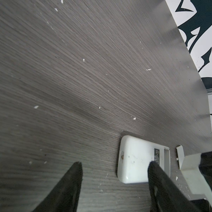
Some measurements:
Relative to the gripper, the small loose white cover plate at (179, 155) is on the right.
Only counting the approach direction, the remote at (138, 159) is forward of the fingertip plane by 51 millimeters.
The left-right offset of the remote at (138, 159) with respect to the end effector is 36 millimeters right.
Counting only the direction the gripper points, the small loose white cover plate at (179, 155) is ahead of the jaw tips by 143 millimeters.
